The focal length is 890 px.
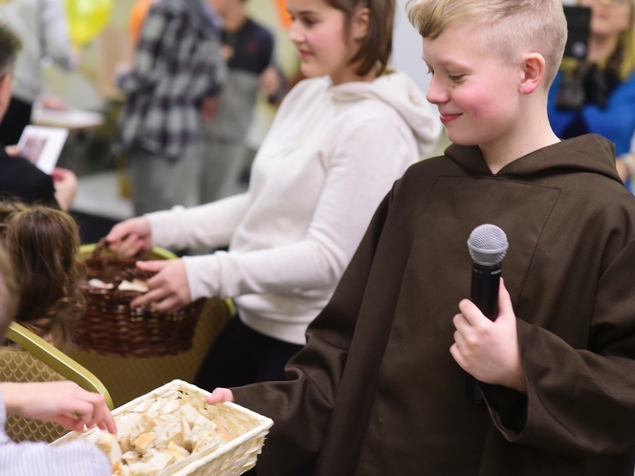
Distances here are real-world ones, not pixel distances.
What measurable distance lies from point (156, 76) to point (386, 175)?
2.93 metres

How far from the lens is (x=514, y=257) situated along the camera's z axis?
1.53m

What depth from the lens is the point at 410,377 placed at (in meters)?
1.65

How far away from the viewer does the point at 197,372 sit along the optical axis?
8.71ft

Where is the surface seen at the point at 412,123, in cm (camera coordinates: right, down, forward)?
(25, -30, 231)

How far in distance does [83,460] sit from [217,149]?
475 cm

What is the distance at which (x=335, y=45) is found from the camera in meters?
2.27

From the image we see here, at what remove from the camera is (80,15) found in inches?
264

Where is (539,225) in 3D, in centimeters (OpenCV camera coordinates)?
(38, -2, 152)

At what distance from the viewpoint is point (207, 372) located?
8.25 ft

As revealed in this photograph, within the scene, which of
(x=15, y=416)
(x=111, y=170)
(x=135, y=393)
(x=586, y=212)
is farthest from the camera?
(x=111, y=170)

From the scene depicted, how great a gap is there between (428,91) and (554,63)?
0.74 ft

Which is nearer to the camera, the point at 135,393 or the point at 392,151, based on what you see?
the point at 392,151

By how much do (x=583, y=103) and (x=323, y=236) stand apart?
6.92 feet

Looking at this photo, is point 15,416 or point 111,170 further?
point 111,170

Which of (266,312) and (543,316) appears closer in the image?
(543,316)

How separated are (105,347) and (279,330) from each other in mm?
457

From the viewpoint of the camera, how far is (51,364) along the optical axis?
1767 millimetres

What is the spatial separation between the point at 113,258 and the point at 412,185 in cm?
108

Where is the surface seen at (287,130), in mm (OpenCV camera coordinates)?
(-85, -304, 2509)

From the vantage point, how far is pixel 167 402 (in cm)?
165

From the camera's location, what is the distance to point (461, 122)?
1571 mm

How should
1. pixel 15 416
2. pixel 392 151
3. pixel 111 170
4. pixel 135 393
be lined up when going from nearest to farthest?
pixel 15 416, pixel 392 151, pixel 135 393, pixel 111 170
